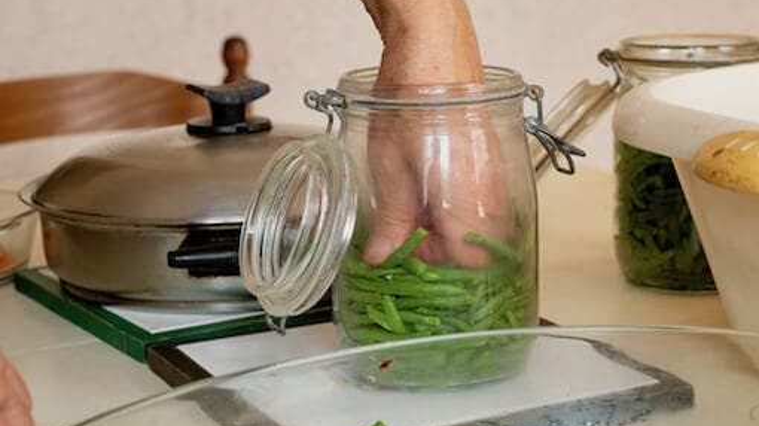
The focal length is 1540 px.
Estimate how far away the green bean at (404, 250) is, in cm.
89.7
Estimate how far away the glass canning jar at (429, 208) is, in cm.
91.2
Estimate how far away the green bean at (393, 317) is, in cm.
90.2
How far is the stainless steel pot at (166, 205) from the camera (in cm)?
110.5
